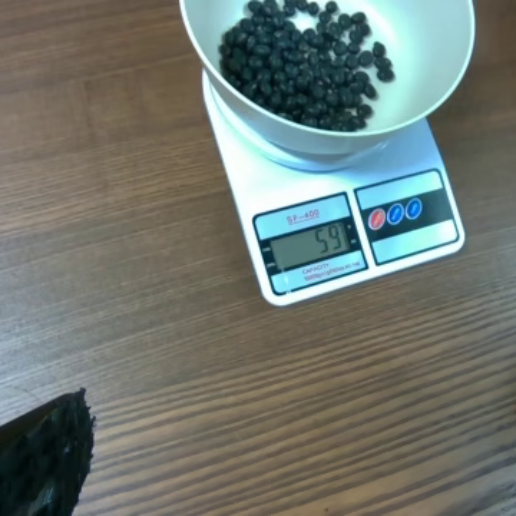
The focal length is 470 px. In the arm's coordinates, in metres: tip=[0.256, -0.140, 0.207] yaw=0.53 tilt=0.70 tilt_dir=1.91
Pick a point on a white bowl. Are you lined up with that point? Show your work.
White bowl: pixel (426, 29)
Spot straight below the gripper: (263, 384)
Error right in the image ≈ 0.094 m
Error up in the image ≈ 0.228 m
Image right, in the arm's axes = (cos(yaw), sin(yaw)) = (cos(0.53), sin(0.53)) = (0.863, 0.506)
Image up, in the arm's axes = (-sin(yaw), cos(yaw)) = (-0.506, 0.863)
Move = error right · image right + error up · image up = 0.094 · (0.863, 0.506) + 0.228 · (-0.506, 0.863) = (-0.034, 0.244) m
Goal = tip + move = (0.256, -0.140) + (-0.034, 0.244) = (0.222, 0.104) m
Distance to move = √((-0.034)² + 0.244²) = 0.246 m
Lined up (within 0.02 m)? 0.246 ≥ 0.02, so no
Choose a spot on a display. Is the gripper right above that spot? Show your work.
Display: pixel (314, 244)
Spot straight below the gripper: (263, 384)
Error right in the image ≈ 0.029 m
Error up in the image ≈ 0.092 m
Image right, in the arm's axes = (cos(yaw), sin(yaw)) = (cos(0.53), sin(0.53)) = (0.863, 0.506)
Image up, in the arm's axes = (-sin(yaw), cos(yaw)) = (-0.506, 0.863)
Move = error right · image right + error up · image up = 0.029 · (0.863, 0.506) + 0.092 · (-0.506, 0.863) = (-0.022, 0.094) m
Goal = tip + move = (0.256, -0.140) + (-0.022, 0.094) = (0.234, -0.046) m
Distance to move = √((-0.022)² + 0.094²) = 0.097 m
Lined up (within 0.02 m)? 0.097 ≥ 0.02, so no
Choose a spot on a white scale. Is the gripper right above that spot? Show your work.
White scale: pixel (347, 224)
Spot straight below the gripper: (263, 384)
Error right in the image ≈ 0.052 m
Error up in the image ≈ 0.107 m
Image right, in the arm's axes = (cos(yaw), sin(yaw)) = (cos(0.53), sin(0.53)) = (0.863, 0.506)
Image up, in the arm's axes = (-sin(yaw), cos(yaw)) = (-0.506, 0.863)
Move = error right · image right + error up · image up = 0.052 · (0.863, 0.506) + 0.107 · (-0.506, 0.863) = (-0.009, 0.119) m
Goal = tip + move = (0.256, -0.140) + (-0.009, 0.119) = (0.247, -0.021) m
Distance to move = √((-0.009)² + 0.119²) = 0.119 m
Lined up (within 0.02 m)? 0.119 ≥ 0.02, so no
